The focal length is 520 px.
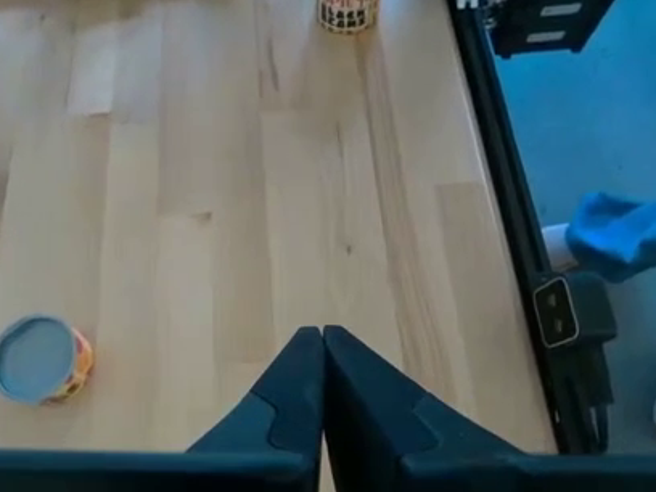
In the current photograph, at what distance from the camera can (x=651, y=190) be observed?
54.40 inches

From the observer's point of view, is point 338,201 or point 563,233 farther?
point 563,233

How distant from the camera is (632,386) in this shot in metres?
1.189

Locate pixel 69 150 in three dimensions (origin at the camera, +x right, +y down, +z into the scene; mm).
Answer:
(-238, -88, 457)

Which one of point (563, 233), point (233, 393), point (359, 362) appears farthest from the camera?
point (563, 233)

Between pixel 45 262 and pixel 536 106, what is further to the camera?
pixel 536 106

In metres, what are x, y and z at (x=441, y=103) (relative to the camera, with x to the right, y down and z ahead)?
(0.100, -0.128, 0.488)

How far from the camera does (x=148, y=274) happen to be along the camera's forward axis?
0.413m

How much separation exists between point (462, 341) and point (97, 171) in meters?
0.340

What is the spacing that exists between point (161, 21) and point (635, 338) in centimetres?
119.3

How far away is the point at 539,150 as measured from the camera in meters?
1.416

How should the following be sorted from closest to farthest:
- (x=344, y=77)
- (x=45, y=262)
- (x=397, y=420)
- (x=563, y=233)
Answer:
1. (x=397, y=420)
2. (x=45, y=262)
3. (x=344, y=77)
4. (x=563, y=233)

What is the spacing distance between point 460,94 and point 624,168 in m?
1.108

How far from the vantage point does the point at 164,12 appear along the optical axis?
1.721 feet

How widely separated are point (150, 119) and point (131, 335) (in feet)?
0.670

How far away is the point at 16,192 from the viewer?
1.438 ft

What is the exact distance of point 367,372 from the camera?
0.083m

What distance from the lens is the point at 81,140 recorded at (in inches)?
18.16

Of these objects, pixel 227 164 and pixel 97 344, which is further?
pixel 227 164

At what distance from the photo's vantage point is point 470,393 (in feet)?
1.268

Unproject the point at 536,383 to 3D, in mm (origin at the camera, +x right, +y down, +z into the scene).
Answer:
(149, 100, 392)

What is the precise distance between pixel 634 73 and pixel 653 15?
23.3cm

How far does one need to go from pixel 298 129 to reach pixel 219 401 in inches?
9.66
